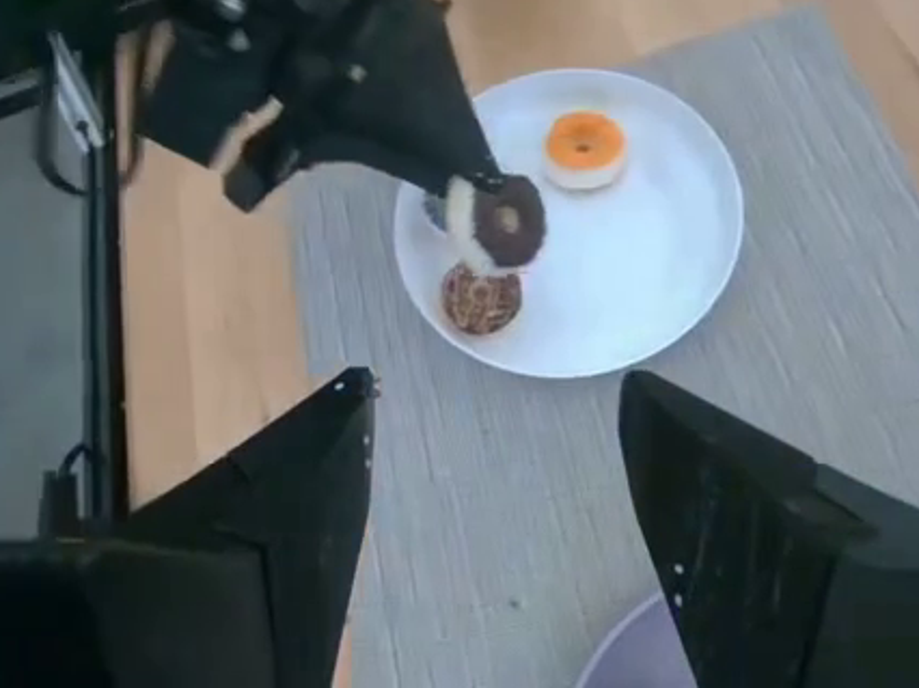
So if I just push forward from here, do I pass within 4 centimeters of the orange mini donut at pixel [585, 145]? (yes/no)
no
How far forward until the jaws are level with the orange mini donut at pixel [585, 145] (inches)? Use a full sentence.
The along-axis distance from the fingertips to the orange mini donut at pixel [585, 145] works out to 12.8 inches.
